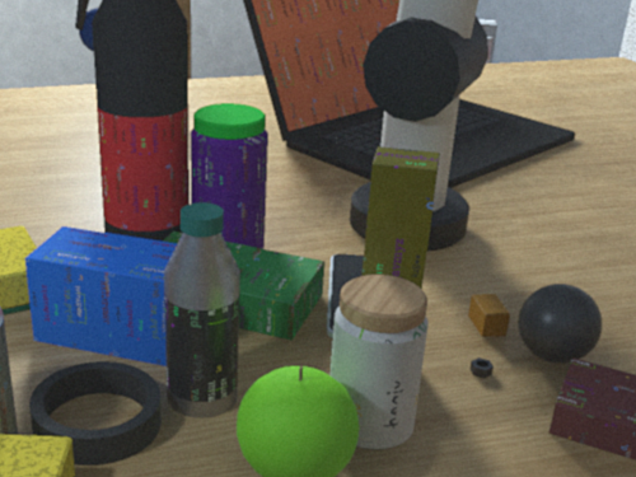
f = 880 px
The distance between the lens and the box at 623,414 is 65.3 centimetres.
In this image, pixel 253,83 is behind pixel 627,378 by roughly 78.5 centimetres.
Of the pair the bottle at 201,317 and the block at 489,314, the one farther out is the block.
